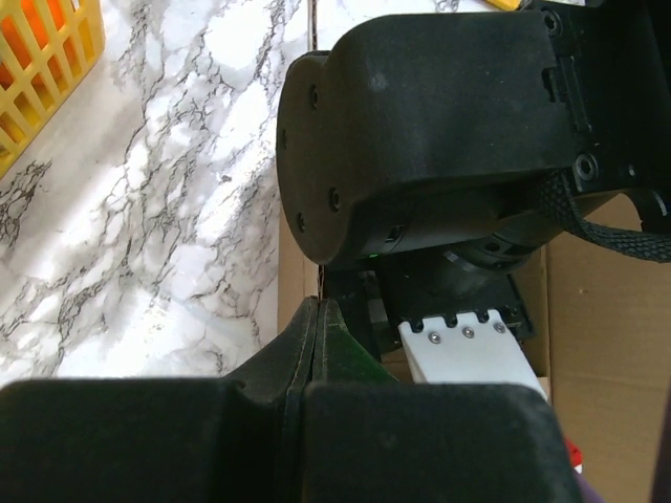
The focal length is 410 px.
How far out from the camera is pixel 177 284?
296 millimetres

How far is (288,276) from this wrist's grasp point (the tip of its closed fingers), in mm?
145

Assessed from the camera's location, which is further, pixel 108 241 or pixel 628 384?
pixel 108 241

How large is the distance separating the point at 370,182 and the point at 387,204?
0.012 m

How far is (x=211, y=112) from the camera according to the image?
31.7cm

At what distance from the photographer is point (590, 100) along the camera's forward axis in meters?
0.107

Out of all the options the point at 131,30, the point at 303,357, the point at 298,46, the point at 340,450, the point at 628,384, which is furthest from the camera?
the point at 298,46

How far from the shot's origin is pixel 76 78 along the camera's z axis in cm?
27.3

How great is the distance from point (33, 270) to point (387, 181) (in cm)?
28.3

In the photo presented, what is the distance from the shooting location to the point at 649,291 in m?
0.214

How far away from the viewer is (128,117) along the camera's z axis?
0.978ft

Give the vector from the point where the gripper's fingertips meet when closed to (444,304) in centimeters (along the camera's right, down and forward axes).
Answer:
(5.9, 0.5, 5.4)

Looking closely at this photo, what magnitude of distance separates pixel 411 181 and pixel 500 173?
2.3 centimetres

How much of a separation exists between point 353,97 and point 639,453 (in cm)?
24.4

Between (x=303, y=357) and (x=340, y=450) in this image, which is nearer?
(x=340, y=450)

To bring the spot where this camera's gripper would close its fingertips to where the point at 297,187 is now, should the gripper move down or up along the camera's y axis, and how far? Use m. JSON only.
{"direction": "up", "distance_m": 0.040}

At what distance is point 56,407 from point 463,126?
85 mm

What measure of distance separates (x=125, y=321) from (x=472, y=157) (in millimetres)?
271

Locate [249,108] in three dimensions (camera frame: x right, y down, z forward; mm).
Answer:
(-71, -118, 327)

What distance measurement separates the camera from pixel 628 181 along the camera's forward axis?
0.109 metres

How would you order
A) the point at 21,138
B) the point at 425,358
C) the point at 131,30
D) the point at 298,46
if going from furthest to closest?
the point at 298,46 → the point at 131,30 → the point at 21,138 → the point at 425,358

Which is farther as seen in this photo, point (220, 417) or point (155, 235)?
point (155, 235)

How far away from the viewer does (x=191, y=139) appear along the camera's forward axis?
0.310 meters

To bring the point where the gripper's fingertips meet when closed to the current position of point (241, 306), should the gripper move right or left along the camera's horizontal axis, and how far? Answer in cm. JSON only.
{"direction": "left", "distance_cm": 6.6}

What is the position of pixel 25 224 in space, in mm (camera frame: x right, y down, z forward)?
(-209, -21, 271)

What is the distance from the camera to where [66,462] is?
0.030 metres

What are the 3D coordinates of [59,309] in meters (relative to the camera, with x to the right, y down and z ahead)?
(-0.187, 0.036, 0.272)
